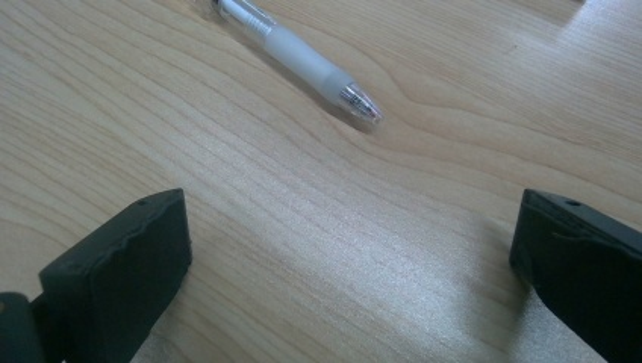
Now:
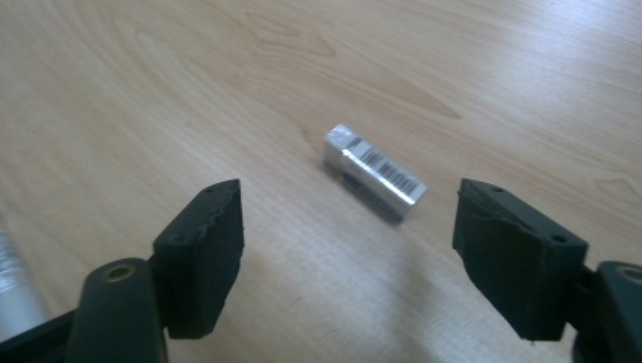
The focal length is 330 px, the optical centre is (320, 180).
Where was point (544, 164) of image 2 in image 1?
out of view
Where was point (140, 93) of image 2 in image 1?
out of view
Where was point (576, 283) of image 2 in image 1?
on the gripper
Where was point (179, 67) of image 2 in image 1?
out of view
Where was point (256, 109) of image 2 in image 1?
out of view
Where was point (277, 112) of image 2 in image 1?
out of view
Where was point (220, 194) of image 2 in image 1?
on the gripper
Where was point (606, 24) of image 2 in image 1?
out of view
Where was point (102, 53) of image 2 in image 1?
out of view
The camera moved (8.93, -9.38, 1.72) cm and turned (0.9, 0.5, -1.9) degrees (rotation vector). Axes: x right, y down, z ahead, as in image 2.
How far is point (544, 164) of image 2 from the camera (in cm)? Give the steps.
Same point in image 1: out of view, so can't triangulate
Depth by eye: about 14.9 cm
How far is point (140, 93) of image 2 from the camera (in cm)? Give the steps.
Same point in image 1: out of view, so can't triangulate
Depth by eye: about 16.4 cm
